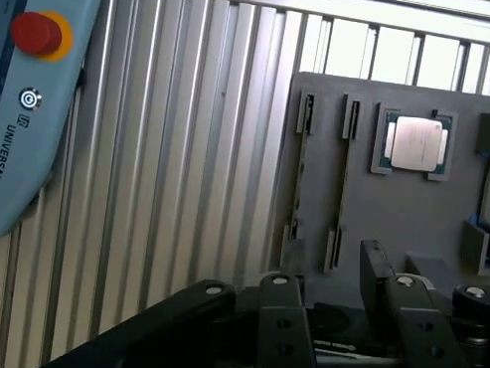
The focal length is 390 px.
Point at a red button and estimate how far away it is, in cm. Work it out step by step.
Location: (37, 34)
Endpoints: (36, 13), (36, 55)
Size in pixels = 55 - 13 = 42 px
Physical size ≈ 2.9 cm
Depth = focal length × physical size / size in pixels = 390 × 2.9 / 42 = 26.9 cm
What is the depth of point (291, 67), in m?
0.334
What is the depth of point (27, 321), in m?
0.345
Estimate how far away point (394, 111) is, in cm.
31.8
